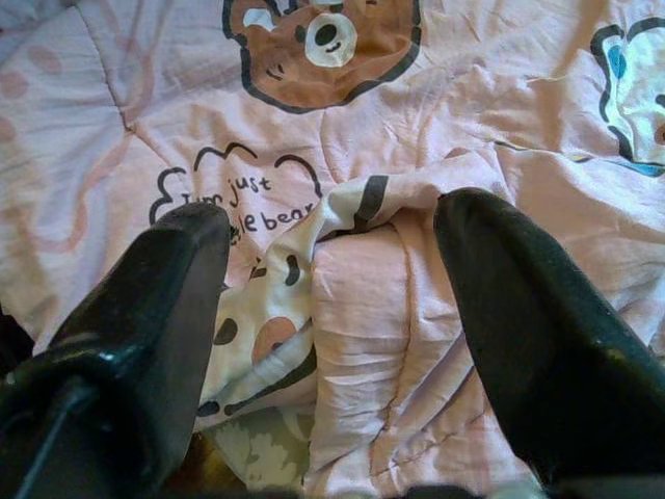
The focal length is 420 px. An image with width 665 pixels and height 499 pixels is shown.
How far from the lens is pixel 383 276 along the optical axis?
219 mm

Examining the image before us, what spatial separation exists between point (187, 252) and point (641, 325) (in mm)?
280

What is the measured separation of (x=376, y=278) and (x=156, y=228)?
0.504 feet

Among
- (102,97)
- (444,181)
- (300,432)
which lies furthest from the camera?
(102,97)

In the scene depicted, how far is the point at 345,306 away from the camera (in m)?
0.218

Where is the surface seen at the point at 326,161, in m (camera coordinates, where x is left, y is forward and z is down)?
(0.003, 0.347, -0.070)

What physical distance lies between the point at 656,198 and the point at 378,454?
0.217 meters

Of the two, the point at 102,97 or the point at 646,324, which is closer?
the point at 646,324

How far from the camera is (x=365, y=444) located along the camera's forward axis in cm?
24.8

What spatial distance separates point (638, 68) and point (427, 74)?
18.8 cm

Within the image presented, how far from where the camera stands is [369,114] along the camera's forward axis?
367 mm

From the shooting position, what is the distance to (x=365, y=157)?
0.348 m

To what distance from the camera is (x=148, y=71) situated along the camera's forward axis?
34.7 cm

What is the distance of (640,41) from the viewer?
382 mm

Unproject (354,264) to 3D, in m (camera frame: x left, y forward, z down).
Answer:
(-0.013, 0.219, 0.010)

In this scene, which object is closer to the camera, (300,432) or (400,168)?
(300,432)

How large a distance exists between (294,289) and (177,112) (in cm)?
21.9

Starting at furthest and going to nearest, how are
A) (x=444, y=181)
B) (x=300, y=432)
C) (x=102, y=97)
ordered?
1. (x=102, y=97)
2. (x=300, y=432)
3. (x=444, y=181)

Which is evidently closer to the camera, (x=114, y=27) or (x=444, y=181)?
(x=444, y=181)

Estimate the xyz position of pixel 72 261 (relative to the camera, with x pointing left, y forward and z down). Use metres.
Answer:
(0.179, 0.290, 0.011)

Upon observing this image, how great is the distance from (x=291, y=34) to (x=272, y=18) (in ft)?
0.087

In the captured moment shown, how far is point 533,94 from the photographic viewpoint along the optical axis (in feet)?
1.187

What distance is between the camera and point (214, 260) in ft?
0.287
